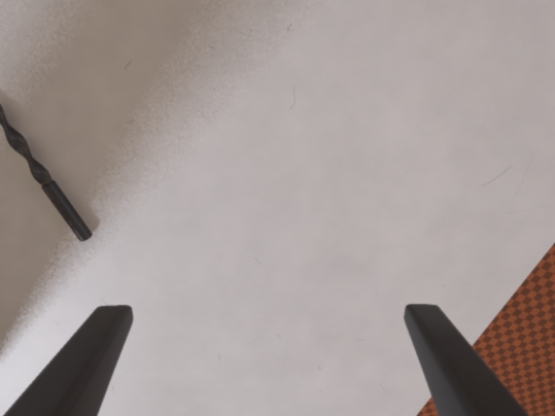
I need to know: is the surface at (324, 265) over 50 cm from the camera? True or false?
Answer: false
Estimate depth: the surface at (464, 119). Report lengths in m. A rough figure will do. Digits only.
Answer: 0.25
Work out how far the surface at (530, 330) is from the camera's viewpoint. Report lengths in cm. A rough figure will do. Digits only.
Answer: 148
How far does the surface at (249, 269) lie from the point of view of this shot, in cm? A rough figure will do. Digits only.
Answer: 29
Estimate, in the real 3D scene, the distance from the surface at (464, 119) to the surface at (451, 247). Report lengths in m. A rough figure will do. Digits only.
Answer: 0.08
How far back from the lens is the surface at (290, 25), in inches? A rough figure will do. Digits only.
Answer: 9
